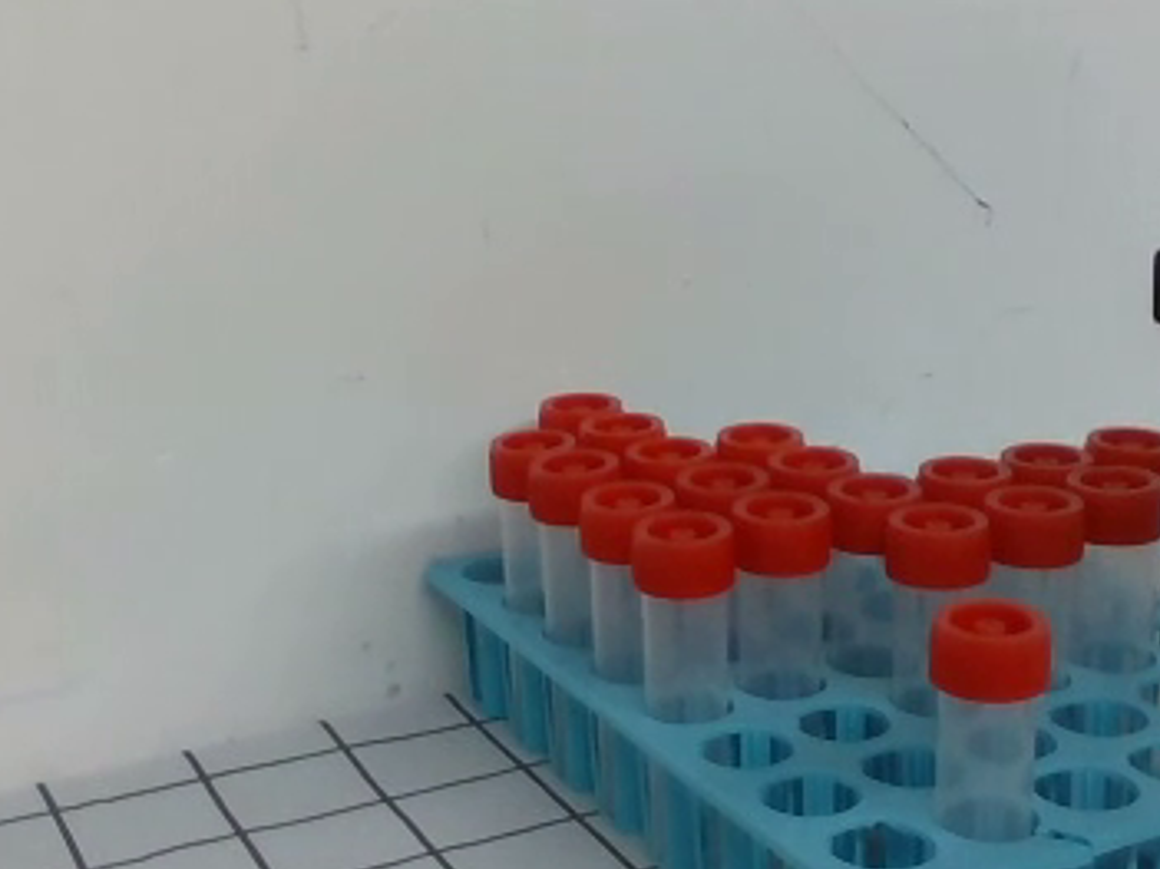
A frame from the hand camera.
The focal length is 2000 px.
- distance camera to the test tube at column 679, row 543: 55.5 centimeters.
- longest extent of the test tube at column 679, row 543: 6.3 centimeters.
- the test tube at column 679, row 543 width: 2.4 centimeters.
